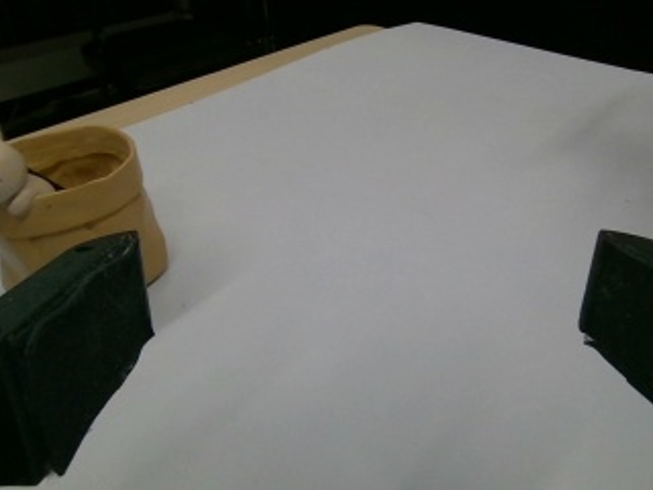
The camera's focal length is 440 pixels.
What's the depth to the cup at pixel <80, 199>? Report lengths in m. 0.204
distance camera the spot at <121, 339>
Report lengths in m. 0.082
Give the depth of the spot at <637, 260> relative to the camera. Report lengths in m. 0.077
Checking: how far is the spot at <107, 466> from the cup at pixel <80, 199>? Report lengths in m. 0.116
